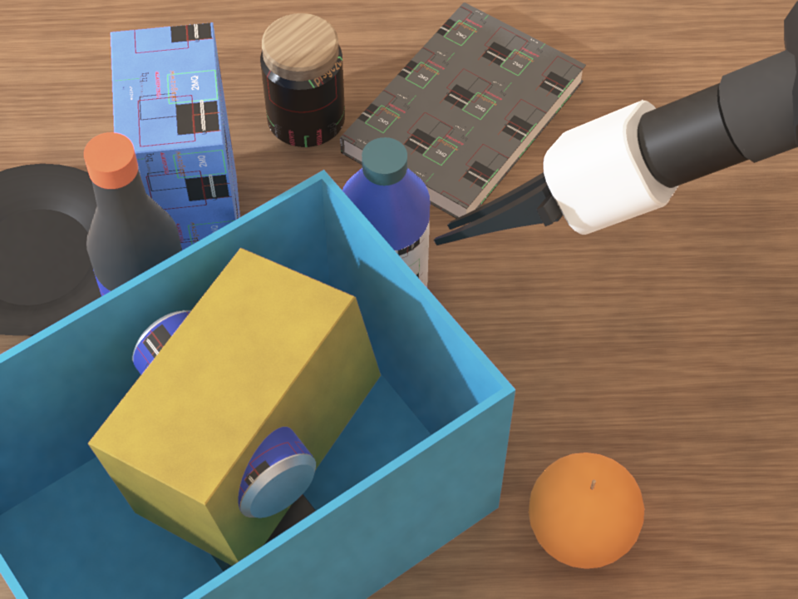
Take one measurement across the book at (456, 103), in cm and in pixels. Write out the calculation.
True size ≈ 12.2 cm
Opposite edges: (408, 63), (520, 156)
Size in pixels = √((520 − 408)² + (156 − 63)²) = 146 px
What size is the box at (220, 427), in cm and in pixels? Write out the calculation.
True size ≈ 18.3 cm
Opposite edges: (155, 523), (321, 283)
Size in pixels = √((321 − 155)² + (523 − 283)²) = 292 px
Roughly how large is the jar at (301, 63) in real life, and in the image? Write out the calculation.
True size ≈ 10.7 cm
Opposite edges: (298, 13), (307, 147)
Size in pixels = √((307 − 298)² + (147 − 13)²) = 134 px
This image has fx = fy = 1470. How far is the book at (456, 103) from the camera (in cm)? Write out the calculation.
Distance from the camera = focal length × true size / size in pixels = 1470 × 12.2 / 146 = 122.8 cm
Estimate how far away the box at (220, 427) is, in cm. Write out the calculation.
Distance from the camera = focal length × true size / size in pixels = 1470 × 18.3 / 292 = 92.1 cm
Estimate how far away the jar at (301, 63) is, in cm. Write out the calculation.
Distance from the camera = focal length × true size / size in pixels = 1470 × 10.7 / 134 = 117.4 cm
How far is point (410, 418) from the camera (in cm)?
104.5
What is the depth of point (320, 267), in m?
1.03
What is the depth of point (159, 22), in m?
1.25
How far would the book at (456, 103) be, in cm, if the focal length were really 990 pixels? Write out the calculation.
Distance from the camera = focal length × true size / size in pixels = 990 × 12.2 / 146 = 82.7 cm
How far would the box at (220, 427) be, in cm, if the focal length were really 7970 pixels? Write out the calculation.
Distance from the camera = focal length × true size / size in pixels = 7970 × 18.3 / 292 = 499.5 cm
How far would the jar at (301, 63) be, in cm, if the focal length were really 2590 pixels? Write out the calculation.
Distance from the camera = focal length × true size / size in pixels = 2590 × 10.7 / 134 = 206.8 cm
